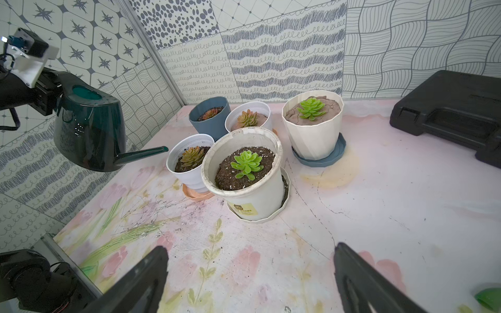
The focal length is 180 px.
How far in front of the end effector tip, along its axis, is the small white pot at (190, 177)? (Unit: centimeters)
28.2 cm.

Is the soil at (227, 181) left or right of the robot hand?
Left.

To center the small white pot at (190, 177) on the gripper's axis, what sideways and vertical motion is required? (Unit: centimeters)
Left: 13.9 cm; down: 14.5 cm.

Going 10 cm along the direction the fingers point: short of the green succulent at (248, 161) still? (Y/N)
Y.

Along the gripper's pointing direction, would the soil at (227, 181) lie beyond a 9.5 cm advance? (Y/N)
Y.

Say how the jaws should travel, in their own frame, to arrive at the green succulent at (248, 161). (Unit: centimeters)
Left: 0.3 cm; down: 8.1 cm; forward: 24.2 cm.

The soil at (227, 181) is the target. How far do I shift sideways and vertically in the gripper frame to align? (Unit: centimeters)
Left: 4.5 cm; down: 12.1 cm.

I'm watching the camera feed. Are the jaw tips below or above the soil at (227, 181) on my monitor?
Below.

